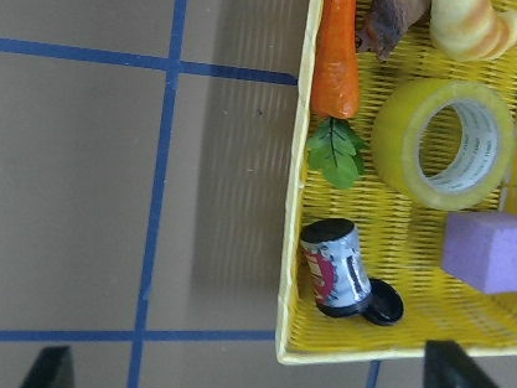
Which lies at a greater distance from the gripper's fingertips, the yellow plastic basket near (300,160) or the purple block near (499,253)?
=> purple block
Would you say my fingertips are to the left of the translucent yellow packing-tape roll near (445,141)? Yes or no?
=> yes
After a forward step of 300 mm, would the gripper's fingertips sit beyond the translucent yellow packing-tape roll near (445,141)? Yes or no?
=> no
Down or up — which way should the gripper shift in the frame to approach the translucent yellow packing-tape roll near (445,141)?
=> up
